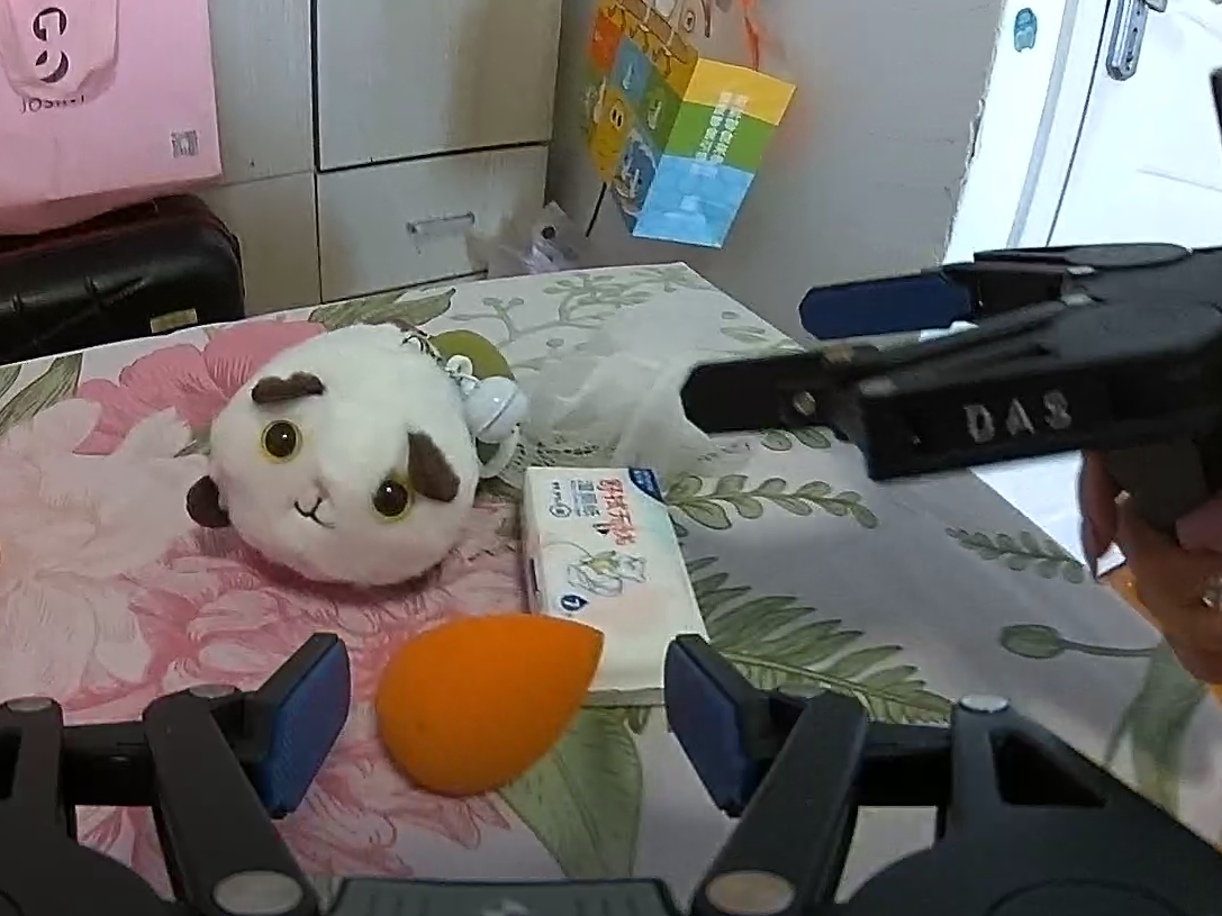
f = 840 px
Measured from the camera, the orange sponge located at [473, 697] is 182 mm away.
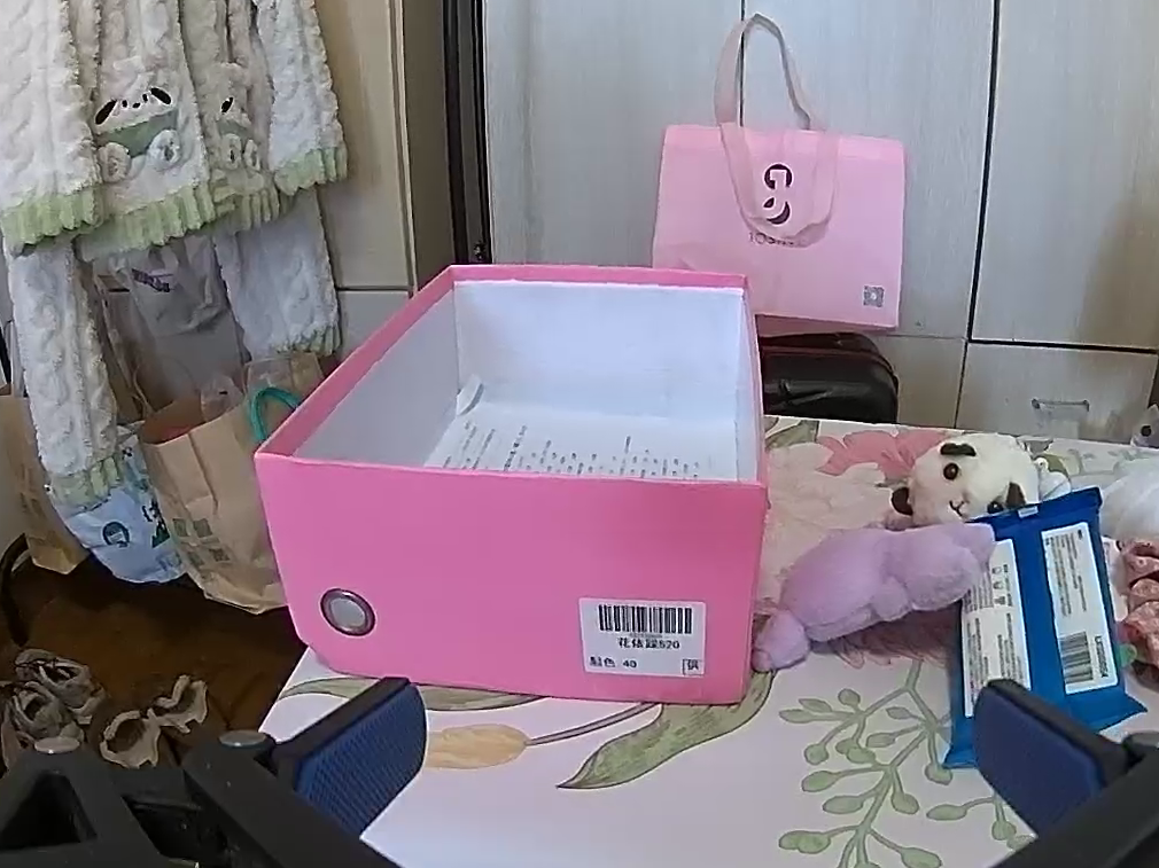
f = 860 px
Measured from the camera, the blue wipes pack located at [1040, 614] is 343 mm away.
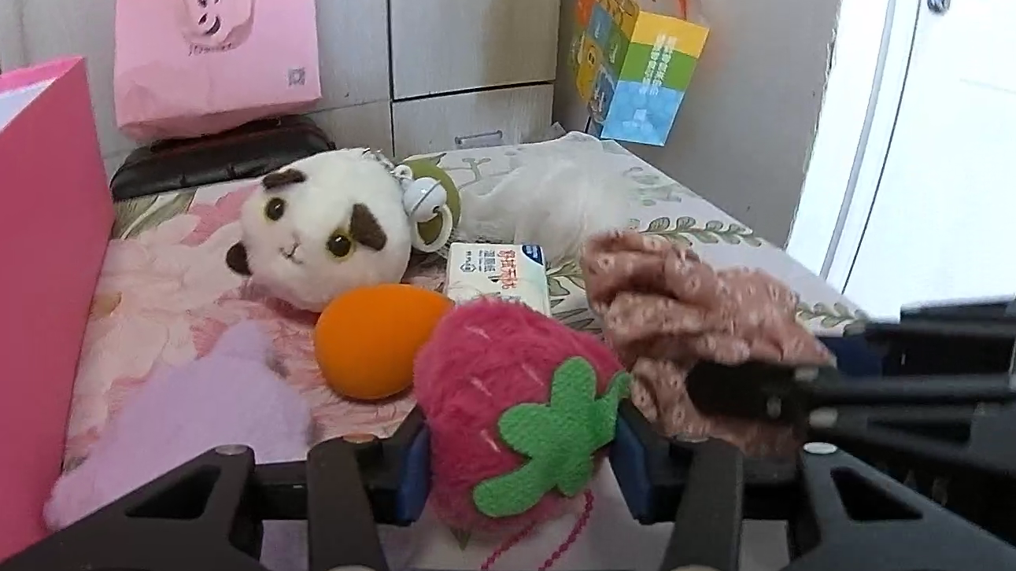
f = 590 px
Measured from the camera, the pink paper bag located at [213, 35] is 718 mm away.
